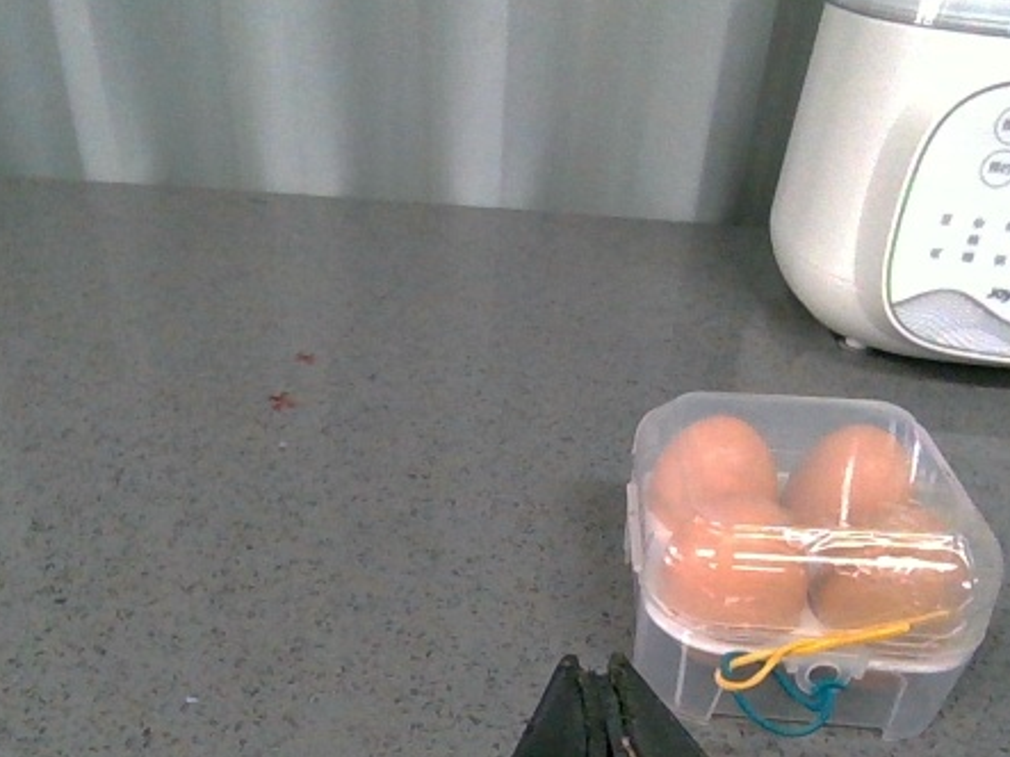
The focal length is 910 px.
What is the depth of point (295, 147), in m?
0.703
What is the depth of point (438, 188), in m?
0.711
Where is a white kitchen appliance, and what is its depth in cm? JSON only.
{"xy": [1004, 188], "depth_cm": 41.4}
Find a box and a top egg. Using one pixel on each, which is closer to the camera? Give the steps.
Box: pixel (815, 562), depth: about 25.2 cm
Top egg: pixel (714, 461), depth: about 29.0 cm
Depths: 25.2 < 29.0
Closer: box
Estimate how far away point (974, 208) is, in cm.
42.1
